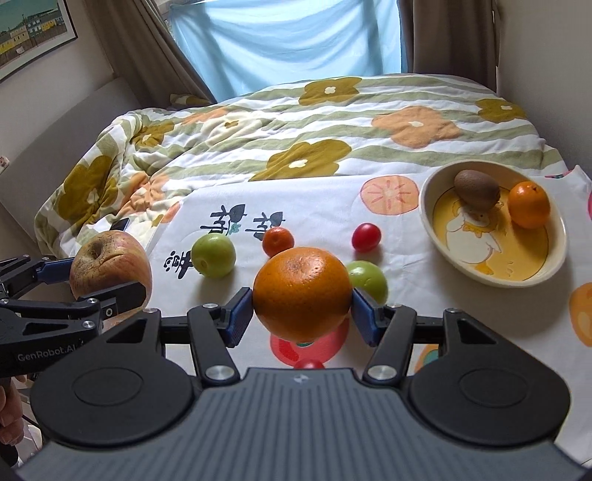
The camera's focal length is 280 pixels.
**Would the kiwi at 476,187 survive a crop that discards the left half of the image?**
yes

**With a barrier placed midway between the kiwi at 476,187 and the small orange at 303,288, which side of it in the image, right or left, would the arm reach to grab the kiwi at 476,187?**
right

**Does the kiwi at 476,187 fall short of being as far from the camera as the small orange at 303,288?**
no

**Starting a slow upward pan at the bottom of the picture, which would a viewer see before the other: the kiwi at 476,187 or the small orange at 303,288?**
the small orange

